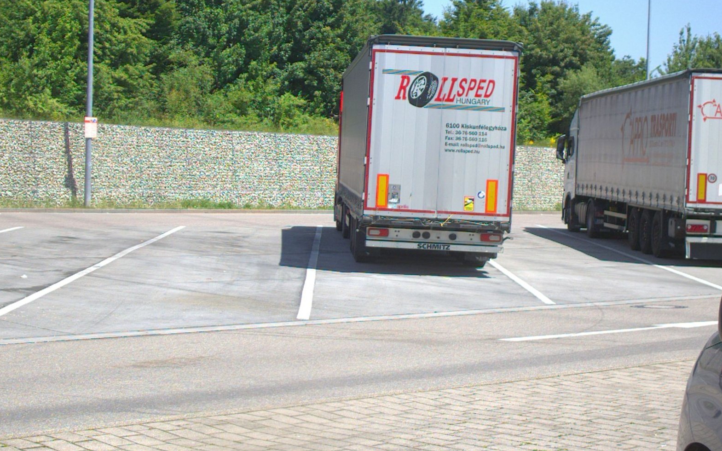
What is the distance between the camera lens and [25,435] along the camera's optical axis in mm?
9445

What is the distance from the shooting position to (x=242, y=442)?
28.6ft

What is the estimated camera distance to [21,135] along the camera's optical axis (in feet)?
154

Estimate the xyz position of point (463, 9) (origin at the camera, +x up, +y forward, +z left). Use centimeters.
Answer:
(975, 7161, -463)

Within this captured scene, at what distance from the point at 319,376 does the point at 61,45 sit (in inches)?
1546

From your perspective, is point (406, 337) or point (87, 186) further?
point (87, 186)

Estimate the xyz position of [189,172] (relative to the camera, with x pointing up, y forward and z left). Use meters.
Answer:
(1.72, 51.30, 5.59)

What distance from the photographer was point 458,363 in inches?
552

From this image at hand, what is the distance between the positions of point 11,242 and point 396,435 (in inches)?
882

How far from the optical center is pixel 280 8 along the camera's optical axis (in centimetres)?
5868

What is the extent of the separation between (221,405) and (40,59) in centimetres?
4056

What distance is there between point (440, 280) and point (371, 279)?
3.64ft

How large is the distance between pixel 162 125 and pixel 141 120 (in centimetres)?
114

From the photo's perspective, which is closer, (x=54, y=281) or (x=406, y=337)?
(x=406, y=337)

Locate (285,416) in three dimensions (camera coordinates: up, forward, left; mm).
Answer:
(-1146, 9504, 456)

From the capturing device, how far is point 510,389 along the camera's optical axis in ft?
36.2

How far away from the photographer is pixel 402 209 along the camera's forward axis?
87.6ft

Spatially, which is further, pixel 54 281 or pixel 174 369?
pixel 54 281

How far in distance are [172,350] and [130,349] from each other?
0.40m

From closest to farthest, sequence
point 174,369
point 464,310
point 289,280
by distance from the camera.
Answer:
point 174,369, point 464,310, point 289,280

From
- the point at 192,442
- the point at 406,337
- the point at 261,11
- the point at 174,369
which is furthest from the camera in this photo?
the point at 261,11

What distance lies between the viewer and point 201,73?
55.5 meters

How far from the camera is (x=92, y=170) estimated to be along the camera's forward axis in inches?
1910
